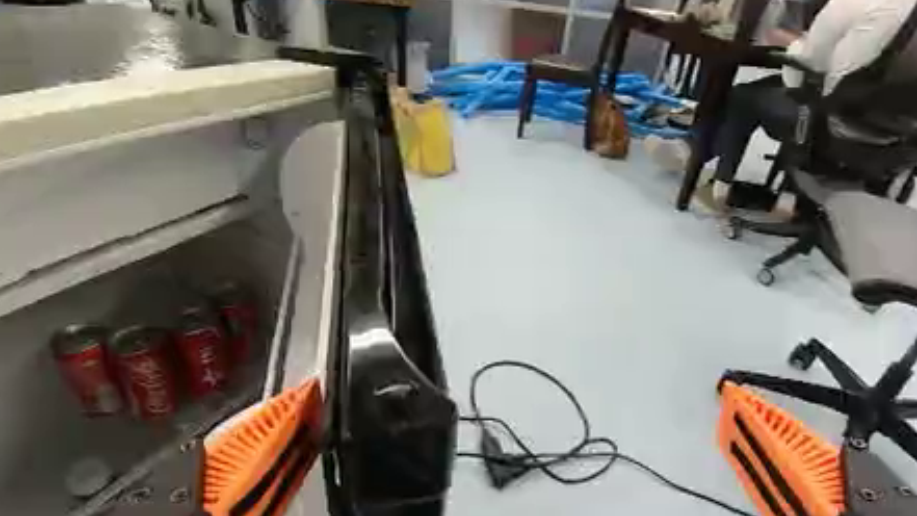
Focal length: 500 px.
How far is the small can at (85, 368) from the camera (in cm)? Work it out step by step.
True size: about 10.8 cm
Edge pixels: (74, 324), (98, 415)
Size in pixels = sqrt((98 - 74)^2 + (415 - 324)^2) = 94 px
Depth = focal length * true size / size in pixels = 500 * 10.8 / 94 = 57.4 cm
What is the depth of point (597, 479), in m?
1.086
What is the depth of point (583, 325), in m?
1.556
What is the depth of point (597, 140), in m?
3.037
